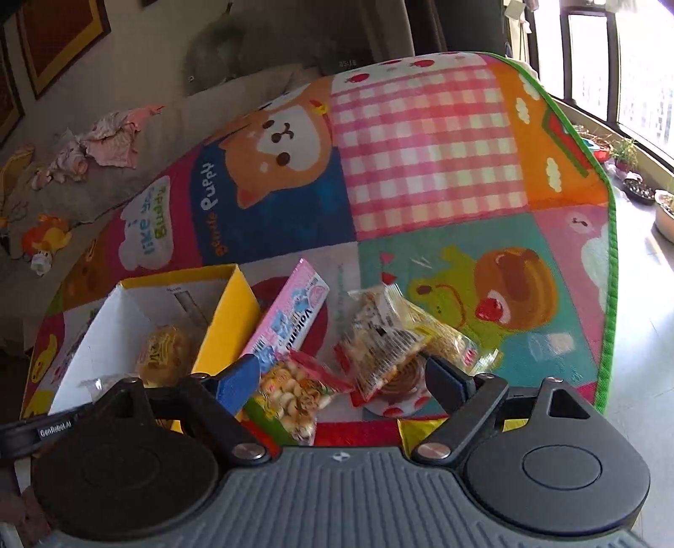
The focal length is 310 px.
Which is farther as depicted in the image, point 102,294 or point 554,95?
point 554,95

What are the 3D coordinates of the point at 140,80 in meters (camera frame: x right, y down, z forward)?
(-0.846, -0.857, 0.902)

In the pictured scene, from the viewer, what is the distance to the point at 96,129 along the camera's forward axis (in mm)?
851

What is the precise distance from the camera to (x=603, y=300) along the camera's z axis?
0.712 ft

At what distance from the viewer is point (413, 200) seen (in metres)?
0.319

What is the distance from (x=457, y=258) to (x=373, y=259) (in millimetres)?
86

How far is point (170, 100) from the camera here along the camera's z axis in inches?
38.03

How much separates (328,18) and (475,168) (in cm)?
97.7

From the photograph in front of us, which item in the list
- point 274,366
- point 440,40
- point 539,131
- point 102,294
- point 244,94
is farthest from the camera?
point 244,94

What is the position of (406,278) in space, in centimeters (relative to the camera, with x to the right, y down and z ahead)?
(6.2, -0.6, 29.9)

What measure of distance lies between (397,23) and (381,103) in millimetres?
380

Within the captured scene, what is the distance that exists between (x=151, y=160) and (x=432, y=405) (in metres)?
1.198

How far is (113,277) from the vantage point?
409 millimetres

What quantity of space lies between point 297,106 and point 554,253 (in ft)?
1.118

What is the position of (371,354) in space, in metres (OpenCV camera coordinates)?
(0.020, 0.048, 0.215)

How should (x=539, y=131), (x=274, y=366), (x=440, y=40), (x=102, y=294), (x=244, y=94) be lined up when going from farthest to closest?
1. (x=244, y=94)
2. (x=440, y=40)
3. (x=102, y=294)
4. (x=539, y=131)
5. (x=274, y=366)

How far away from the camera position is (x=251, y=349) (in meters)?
0.239

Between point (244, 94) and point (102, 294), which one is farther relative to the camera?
point (244, 94)

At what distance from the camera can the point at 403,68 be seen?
31.8cm

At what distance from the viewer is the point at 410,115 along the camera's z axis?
300 millimetres

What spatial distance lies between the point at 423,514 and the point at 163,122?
3.972ft

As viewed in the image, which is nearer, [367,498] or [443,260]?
[367,498]

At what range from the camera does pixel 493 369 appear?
0.219 metres
